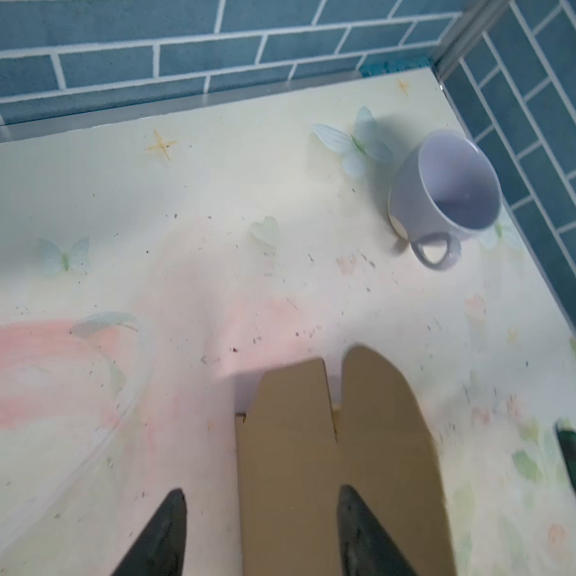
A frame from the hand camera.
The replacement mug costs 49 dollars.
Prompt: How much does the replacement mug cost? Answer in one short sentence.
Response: The replacement mug costs 49 dollars.

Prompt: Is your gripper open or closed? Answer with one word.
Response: Open

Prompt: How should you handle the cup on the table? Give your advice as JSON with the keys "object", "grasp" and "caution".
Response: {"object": "cup", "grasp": "hold it by the handle or the rim", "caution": "grip gently and keep it from knocking against the wall"}

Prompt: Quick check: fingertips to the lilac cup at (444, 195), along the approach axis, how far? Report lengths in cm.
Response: about 36.3 centimetres

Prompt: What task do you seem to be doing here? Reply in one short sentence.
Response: I seem to be reaching for the brown cardboard item on the table.

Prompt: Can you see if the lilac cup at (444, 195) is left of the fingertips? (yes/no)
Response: no

